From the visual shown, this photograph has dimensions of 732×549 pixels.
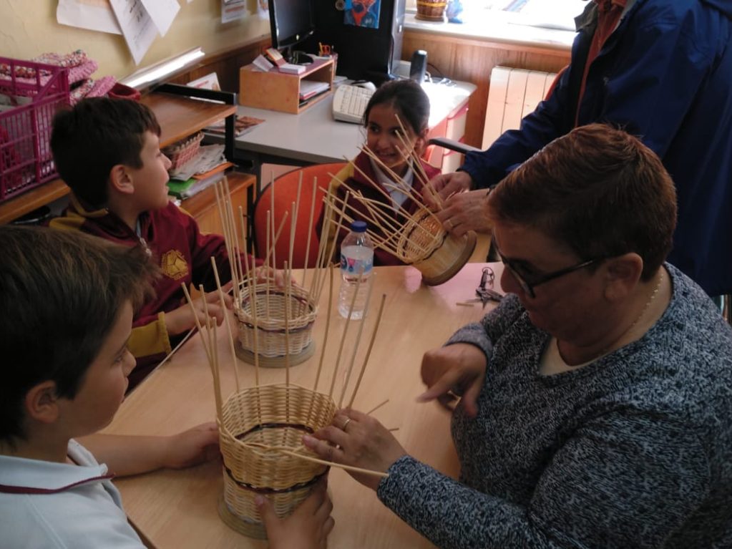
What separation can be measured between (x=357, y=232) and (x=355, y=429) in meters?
0.71

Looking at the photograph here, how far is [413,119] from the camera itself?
2.24 metres

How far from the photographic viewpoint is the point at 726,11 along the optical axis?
63.1 inches

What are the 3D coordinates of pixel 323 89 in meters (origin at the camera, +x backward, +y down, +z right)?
(-3.45, -0.93, -0.21)

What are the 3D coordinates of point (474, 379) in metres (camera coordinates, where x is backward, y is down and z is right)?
(-1.19, 0.18, 0.19)

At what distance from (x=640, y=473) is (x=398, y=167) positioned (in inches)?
61.9

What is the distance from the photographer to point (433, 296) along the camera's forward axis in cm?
172

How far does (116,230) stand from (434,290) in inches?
32.2

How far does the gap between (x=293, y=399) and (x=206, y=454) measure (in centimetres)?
17

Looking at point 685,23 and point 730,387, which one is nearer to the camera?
point 730,387

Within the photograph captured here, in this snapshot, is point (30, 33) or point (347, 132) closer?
point (30, 33)

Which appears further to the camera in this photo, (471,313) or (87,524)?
(471,313)

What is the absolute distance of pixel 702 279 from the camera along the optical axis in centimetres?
187

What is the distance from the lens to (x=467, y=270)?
1843mm

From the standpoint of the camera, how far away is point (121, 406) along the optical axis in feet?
4.17

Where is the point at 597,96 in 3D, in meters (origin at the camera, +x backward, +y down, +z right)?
(-1.75, -0.45, 0.59)

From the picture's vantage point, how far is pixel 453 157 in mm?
3869

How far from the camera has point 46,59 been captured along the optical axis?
6.92 feet

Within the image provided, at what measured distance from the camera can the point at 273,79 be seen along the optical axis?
3169 millimetres

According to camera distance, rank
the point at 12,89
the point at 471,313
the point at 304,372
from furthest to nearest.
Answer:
1. the point at 12,89
2. the point at 471,313
3. the point at 304,372

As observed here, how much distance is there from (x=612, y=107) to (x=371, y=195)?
85cm

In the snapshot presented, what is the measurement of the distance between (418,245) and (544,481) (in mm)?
861

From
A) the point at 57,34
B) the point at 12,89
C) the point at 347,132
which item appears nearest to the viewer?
the point at 12,89
